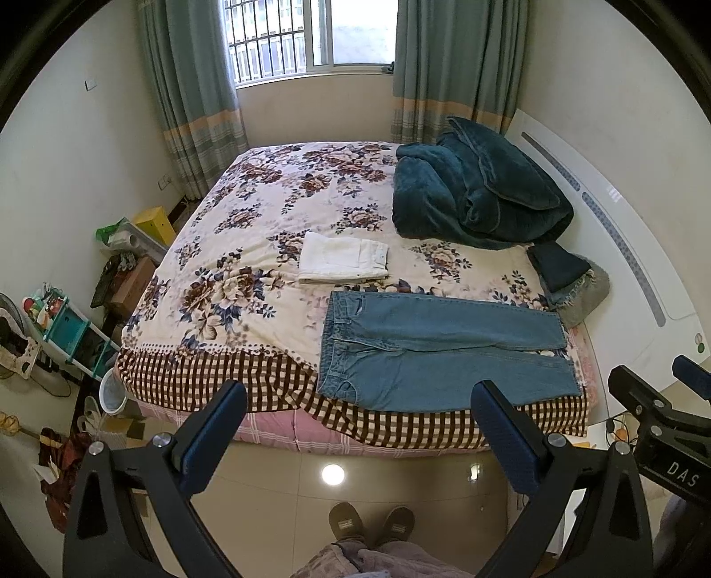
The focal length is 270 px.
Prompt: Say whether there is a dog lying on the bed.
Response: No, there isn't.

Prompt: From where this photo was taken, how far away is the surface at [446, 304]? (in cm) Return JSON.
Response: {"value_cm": 67.0}

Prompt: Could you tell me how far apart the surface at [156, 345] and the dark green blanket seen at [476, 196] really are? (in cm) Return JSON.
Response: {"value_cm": 129.0}

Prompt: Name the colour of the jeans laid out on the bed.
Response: The jeans are blue.

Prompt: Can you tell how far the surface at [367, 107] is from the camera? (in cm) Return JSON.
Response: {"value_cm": 159.2}

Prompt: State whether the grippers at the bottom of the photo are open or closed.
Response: They are open.

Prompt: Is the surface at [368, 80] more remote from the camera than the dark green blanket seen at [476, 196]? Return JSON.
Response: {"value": true}

